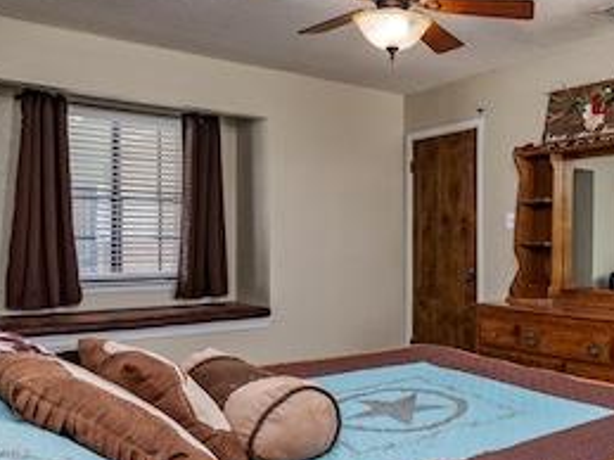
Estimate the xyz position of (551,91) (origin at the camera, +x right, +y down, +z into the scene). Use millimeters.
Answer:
(1626, -931, 4162)

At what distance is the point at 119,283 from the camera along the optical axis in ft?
16.3

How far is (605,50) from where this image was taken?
12.5 ft

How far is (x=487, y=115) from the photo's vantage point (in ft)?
15.4

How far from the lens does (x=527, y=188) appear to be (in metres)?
4.25

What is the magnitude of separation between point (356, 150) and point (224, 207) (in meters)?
1.11

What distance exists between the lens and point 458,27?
3789 millimetres

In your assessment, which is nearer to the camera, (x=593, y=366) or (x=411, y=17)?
(x=411, y=17)

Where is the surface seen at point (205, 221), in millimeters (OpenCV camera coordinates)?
(-655, -56, 5049)

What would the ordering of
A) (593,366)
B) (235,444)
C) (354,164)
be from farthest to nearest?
(354,164)
(593,366)
(235,444)

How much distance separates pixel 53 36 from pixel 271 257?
188cm

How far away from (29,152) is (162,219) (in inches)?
37.5

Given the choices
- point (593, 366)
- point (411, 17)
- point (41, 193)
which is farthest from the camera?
point (41, 193)

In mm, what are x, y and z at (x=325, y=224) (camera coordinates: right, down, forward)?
(192, -44, 5219)

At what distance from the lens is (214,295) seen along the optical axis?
5121mm

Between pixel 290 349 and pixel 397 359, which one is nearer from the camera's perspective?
pixel 397 359

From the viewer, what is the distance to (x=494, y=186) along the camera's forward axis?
4.62 m

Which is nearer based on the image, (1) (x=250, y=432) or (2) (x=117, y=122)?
(1) (x=250, y=432)

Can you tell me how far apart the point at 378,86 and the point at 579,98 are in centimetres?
184

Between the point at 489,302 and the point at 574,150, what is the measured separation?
3.94ft

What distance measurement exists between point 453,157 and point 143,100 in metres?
2.16

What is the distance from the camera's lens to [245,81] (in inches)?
194

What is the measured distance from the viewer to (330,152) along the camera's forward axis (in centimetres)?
525
